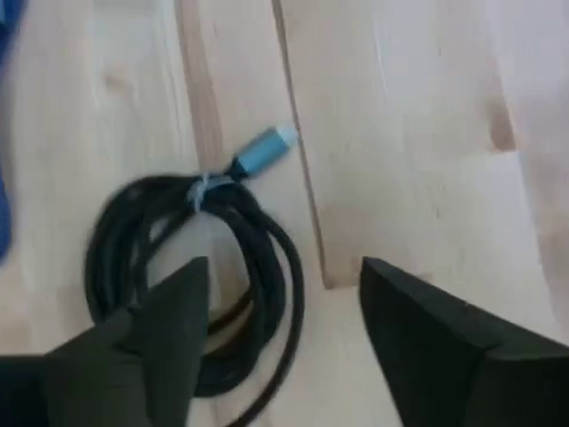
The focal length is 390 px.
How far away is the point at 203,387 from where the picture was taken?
0.488ft

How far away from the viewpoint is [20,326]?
165 millimetres

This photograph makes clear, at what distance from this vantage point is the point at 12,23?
16.5 centimetres

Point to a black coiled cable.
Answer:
[263,268]

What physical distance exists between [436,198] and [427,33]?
7.1 cm

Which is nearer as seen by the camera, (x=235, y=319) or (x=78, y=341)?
(x=78, y=341)

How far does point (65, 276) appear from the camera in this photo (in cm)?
16.6

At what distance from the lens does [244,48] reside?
0.555ft

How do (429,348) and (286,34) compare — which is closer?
(429,348)

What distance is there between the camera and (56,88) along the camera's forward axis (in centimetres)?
16.8

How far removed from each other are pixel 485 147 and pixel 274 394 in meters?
0.135

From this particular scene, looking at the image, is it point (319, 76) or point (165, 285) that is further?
point (319, 76)

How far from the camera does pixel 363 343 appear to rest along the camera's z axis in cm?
16.4

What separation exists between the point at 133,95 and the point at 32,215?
7.1 centimetres

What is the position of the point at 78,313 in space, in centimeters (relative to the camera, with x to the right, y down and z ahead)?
(-9.2, 4.5, 16.5)

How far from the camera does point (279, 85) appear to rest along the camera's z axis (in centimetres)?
16.8

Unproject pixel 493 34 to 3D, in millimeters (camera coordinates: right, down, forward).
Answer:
(88, -75, 169)

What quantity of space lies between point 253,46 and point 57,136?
0.098m
